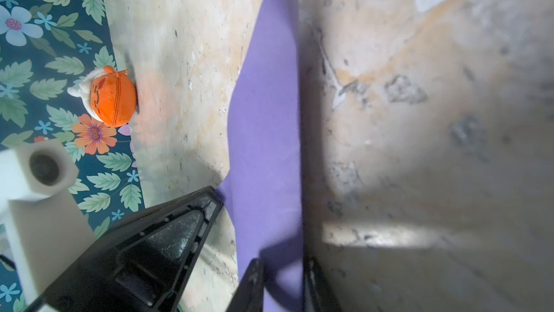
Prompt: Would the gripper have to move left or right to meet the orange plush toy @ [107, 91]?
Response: Left.

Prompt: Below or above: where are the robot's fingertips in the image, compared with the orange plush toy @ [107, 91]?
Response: Below.

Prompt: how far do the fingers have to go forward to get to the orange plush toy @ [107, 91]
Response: ~10.9 in.

